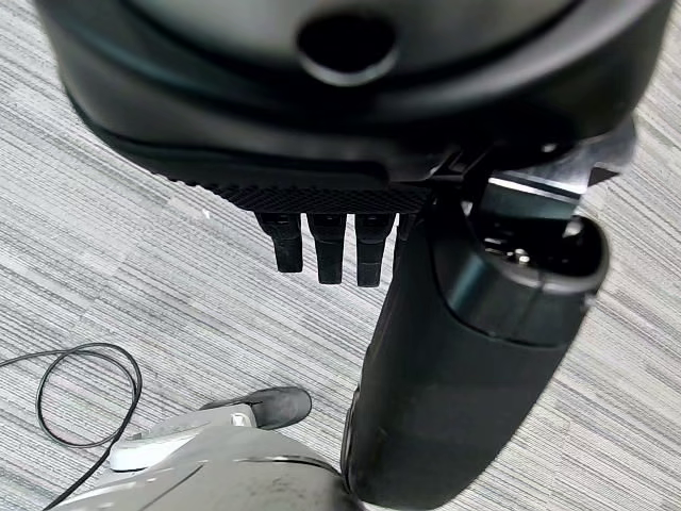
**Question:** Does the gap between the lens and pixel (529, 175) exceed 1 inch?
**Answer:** yes

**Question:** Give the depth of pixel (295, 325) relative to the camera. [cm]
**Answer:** Roughly 59.0 centimetres from the viewpoint.

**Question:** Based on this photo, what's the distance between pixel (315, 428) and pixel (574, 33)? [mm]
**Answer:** Close to 625 millimetres.

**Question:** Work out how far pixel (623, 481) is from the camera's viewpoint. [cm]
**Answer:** The camera is 71.9 centimetres from pixel (623, 481).

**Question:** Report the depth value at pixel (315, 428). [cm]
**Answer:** About 57.3 centimetres from the camera.

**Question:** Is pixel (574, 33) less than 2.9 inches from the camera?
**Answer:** yes

